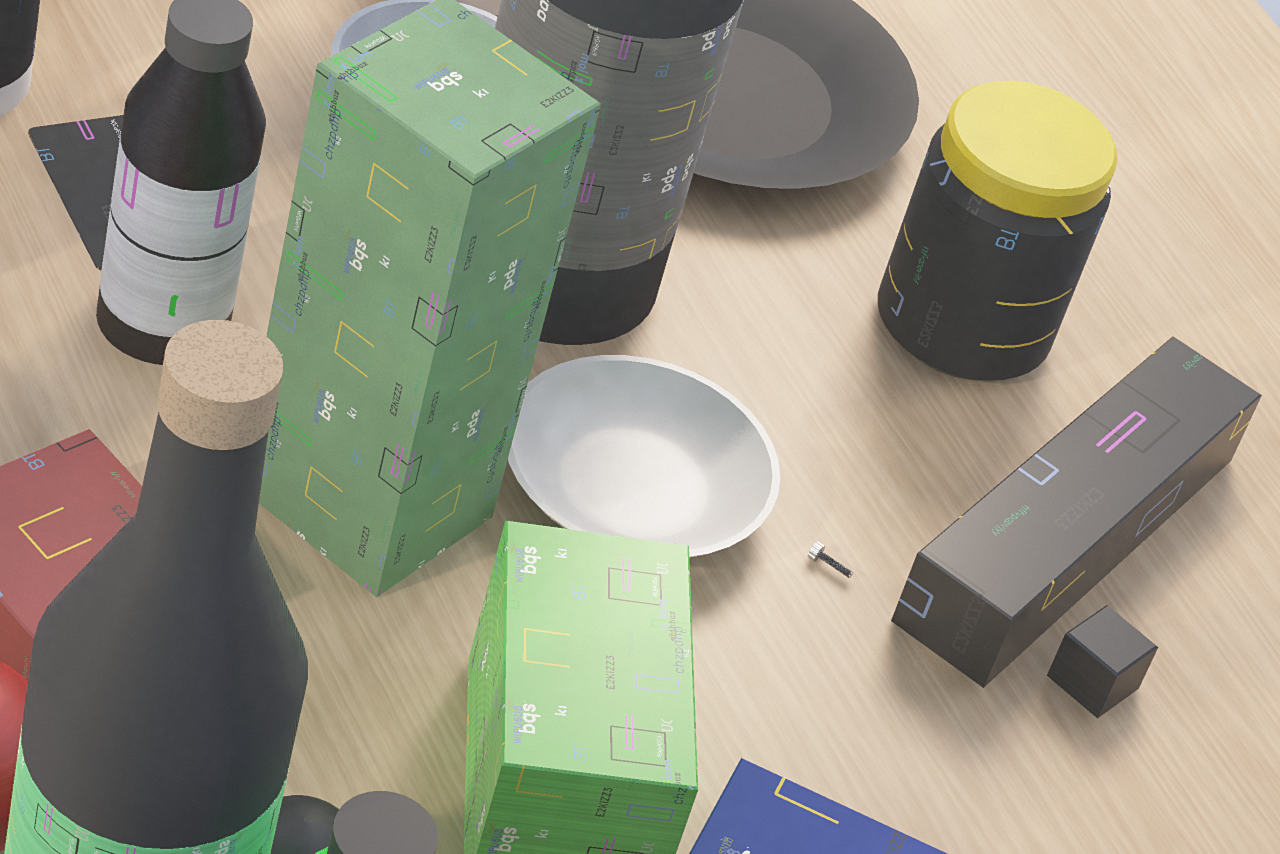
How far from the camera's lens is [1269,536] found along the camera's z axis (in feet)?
4.440

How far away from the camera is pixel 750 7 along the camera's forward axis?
1516 millimetres

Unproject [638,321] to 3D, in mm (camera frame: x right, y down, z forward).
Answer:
(-1, -42, 1361)

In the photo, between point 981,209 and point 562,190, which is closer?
point 562,190

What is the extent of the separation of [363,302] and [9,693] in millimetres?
181

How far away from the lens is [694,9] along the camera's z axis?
48.71 inches

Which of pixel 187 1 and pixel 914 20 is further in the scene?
pixel 914 20

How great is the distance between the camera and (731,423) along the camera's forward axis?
4.304 ft

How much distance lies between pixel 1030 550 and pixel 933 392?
129mm

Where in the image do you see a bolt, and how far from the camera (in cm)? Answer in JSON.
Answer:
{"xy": [820, 554], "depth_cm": 128.6}

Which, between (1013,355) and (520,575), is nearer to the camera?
(520,575)

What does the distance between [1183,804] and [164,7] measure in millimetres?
547

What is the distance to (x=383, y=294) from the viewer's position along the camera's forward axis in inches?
45.17

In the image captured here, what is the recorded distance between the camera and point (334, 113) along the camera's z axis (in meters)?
1.122

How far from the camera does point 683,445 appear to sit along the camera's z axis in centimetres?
131.2

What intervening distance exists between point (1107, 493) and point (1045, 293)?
97 millimetres

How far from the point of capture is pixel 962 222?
4.354 feet

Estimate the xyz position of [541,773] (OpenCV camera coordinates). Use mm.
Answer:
(-32, 111, 1091)
